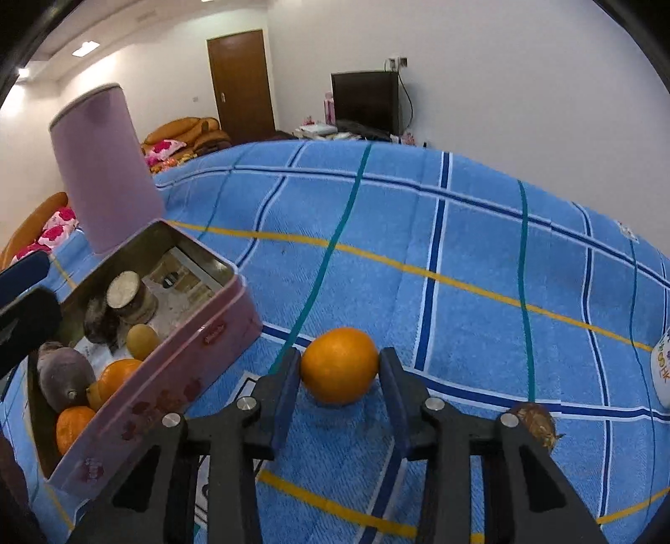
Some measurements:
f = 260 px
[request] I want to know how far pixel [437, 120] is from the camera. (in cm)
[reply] 114.7 cm
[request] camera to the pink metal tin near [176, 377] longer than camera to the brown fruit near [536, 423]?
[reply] yes
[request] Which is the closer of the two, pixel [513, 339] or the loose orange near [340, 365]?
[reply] the loose orange near [340, 365]
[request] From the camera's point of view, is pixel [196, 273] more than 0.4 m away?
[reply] no
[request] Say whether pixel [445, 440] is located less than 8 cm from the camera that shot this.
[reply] yes
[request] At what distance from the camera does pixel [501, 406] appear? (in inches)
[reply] 4.4 in
